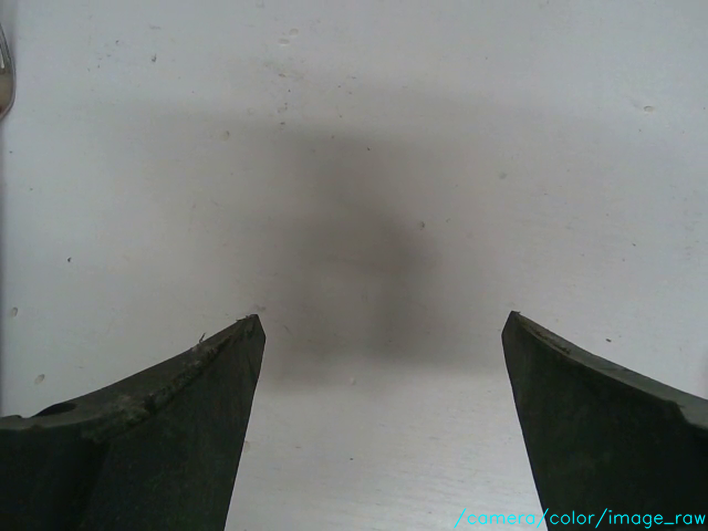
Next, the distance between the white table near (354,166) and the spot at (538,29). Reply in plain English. distance from the white table near (354,166) to the spot at (538,29) is roughly 11.4 cm
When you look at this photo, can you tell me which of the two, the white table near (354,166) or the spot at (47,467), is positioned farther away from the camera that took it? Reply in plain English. Between the spot at (47,467) and the white table near (354,166), the one that lies farther from the camera is the white table near (354,166).
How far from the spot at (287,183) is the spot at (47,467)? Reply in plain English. The segment joining the spot at (47,467) and the spot at (287,183) has a length of 16.0 cm.
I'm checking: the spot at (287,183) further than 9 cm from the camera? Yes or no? Yes
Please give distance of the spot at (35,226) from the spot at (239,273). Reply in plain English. The real-world distance between the spot at (35,226) and the spot at (239,273) is approximately 9.7 cm.
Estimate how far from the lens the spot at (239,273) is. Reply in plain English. Measured from the camera, the spot at (239,273) is 19.5 cm away.
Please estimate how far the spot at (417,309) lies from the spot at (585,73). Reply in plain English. Straight-line distance, the spot at (417,309) to the spot at (585,73): 14.1 cm.
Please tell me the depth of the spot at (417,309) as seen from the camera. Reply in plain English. The camera sees the spot at (417,309) at a depth of 19.5 cm.
